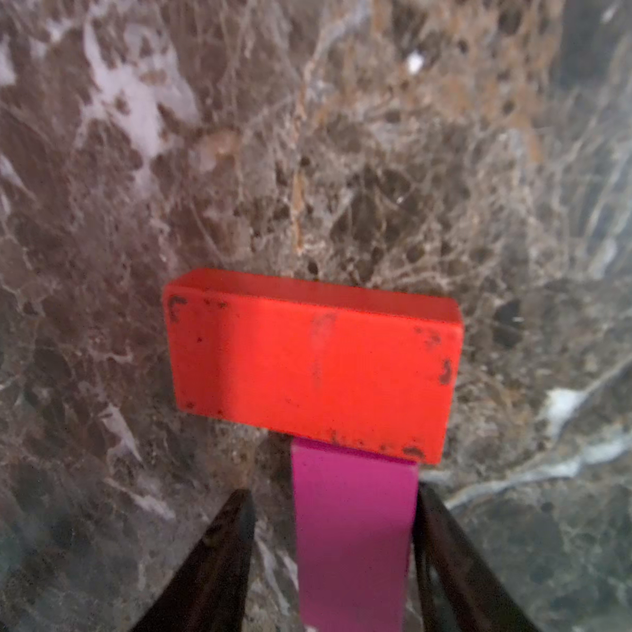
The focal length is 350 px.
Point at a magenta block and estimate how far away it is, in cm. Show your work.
Pixel: (355, 536)
Endpoints: (296, 535), (411, 535)
Apparent span = 411 - 296 = 115 px
Real span ≈ 2.8 cm
Distance = focal length * real span / apparent span = 350 * 2.8 / 115 = 8.5 cm
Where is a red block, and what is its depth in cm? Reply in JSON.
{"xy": [310, 367], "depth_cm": 7.4}
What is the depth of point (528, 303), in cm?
7.3
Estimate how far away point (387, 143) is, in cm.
6.9
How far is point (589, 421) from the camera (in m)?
0.08
